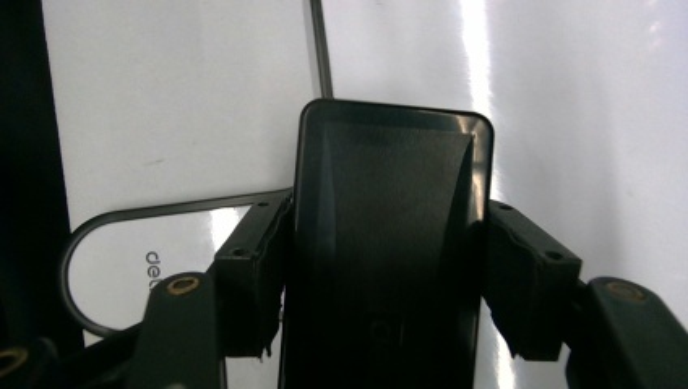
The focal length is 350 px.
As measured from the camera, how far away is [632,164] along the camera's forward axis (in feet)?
0.39

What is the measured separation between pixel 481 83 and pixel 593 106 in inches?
1.56

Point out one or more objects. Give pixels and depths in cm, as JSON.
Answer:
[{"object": "black block eraser", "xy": [390, 177], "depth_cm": 8.0}, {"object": "board", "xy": [581, 128], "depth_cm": 11.9}]

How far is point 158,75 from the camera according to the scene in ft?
0.39

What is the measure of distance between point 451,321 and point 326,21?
9.8 cm

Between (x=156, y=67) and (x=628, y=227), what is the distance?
169mm

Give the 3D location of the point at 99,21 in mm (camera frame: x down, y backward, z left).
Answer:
(-58, -117, 82)

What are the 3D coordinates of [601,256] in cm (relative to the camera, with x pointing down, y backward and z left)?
(2.1, -11.9, -8.8)

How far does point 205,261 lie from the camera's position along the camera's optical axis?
116 mm

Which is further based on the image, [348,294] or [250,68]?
[250,68]

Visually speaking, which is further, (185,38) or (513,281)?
(185,38)

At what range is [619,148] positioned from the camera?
0.12 meters

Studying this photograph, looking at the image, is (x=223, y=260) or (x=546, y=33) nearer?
(x=223, y=260)

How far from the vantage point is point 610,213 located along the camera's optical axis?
0.12 metres

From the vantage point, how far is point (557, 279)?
0.201 feet

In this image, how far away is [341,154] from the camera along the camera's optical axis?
3.17 inches

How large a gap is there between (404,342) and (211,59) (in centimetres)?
10.5

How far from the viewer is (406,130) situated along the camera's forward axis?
81mm
